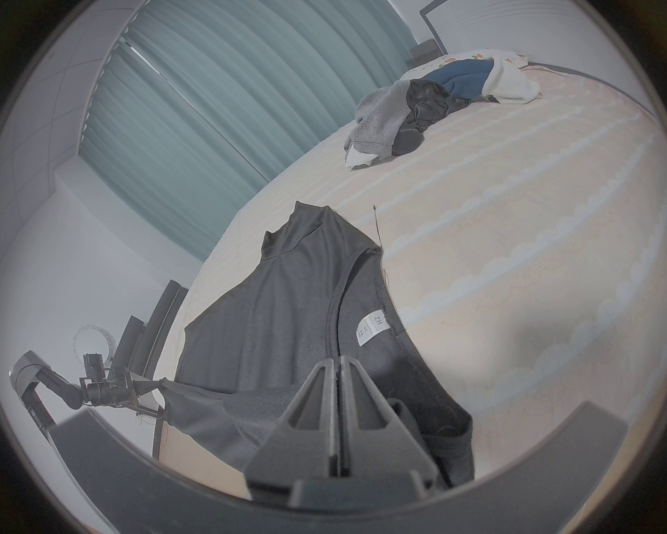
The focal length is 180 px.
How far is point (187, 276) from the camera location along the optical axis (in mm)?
2013

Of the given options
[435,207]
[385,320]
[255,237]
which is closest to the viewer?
[385,320]

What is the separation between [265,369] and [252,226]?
0.595m

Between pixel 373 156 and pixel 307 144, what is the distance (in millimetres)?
1297

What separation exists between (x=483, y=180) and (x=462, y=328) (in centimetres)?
17.2

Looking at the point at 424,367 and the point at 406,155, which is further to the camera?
the point at 406,155

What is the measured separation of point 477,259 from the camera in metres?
0.124

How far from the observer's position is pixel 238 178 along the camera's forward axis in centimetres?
146.4

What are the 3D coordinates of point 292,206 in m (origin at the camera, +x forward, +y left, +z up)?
(0.484, 0.115, 0.170)

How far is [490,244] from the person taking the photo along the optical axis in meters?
0.122

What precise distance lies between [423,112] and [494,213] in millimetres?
332

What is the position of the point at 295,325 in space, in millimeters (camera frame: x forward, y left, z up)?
(205, 45, -69)

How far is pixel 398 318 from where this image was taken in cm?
14.1

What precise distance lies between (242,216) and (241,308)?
947mm

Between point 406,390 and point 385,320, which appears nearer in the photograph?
point 406,390

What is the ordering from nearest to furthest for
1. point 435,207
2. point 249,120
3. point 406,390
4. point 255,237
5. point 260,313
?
point 406,390 → point 435,207 → point 260,313 → point 255,237 → point 249,120

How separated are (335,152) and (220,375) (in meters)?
0.722

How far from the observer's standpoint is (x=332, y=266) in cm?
22.4

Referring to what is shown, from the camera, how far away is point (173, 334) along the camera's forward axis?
61.6 cm

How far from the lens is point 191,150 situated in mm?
1190

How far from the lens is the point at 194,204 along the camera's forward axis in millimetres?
1610

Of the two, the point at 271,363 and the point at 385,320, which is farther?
the point at 271,363

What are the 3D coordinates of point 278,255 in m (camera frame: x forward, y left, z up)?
(0.338, 0.106, 0.022)
